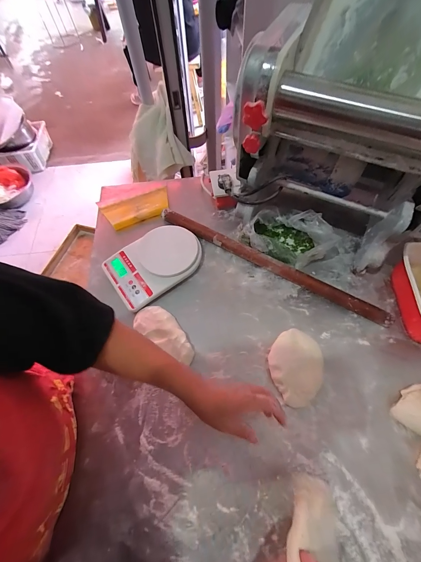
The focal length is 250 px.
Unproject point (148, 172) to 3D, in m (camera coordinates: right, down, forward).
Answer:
(-0.220, -0.383, 0.884)

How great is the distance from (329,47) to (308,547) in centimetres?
67.7

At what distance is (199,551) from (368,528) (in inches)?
10.29

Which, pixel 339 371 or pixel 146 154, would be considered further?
pixel 146 154

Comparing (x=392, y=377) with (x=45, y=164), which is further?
(x=45, y=164)

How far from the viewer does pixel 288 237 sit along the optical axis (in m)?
0.617

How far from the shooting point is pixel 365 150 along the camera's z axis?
0.383m

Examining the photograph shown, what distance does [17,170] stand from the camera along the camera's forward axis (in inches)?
69.50

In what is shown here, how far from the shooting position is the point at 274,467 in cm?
41.8

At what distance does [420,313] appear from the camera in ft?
1.502

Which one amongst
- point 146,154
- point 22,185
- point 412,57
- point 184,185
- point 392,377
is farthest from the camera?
point 22,185

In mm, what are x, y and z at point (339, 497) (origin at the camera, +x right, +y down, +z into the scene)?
(205, 345, 398)

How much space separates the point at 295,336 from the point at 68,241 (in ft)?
3.486

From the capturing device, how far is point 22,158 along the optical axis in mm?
1810

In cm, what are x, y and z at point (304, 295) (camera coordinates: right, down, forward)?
(20.9, 3.3, 55.6)

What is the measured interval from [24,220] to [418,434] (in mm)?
2150

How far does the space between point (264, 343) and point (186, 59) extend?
2.214 metres

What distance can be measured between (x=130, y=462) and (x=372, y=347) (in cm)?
50.0

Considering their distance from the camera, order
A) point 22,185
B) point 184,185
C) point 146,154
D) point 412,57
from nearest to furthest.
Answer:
point 412,57 < point 184,185 < point 146,154 < point 22,185

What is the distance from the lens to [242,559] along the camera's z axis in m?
0.371

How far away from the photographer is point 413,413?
1.376ft

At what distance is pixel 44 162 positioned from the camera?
1913 mm

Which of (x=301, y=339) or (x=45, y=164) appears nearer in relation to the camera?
(x=301, y=339)
